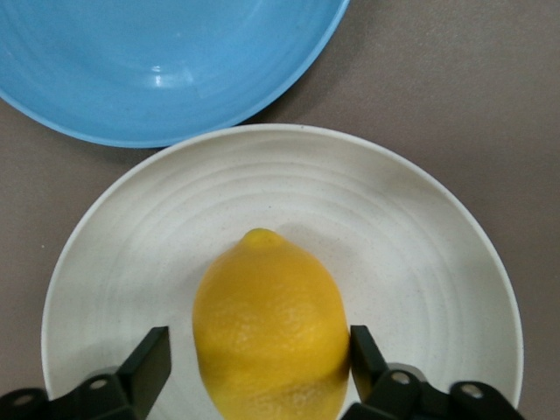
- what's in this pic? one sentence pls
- A lemon on a white plate between two black gripper fingers, with part of a blue dish at the upper left.
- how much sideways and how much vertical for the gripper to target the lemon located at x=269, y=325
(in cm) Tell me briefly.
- 0.6 cm to the right and 2.4 cm up, then it's aligned.
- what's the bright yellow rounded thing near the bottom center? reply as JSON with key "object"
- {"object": "lemon"}
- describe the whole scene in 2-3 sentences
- A yellow lemon sits on a round off-white plate with faint concentric rings, on a plain grey-brown surface. Two black gripper fingers come in from the bottom, one on each side of the lemon. A glossy blue dish is partly visible at the upper left.
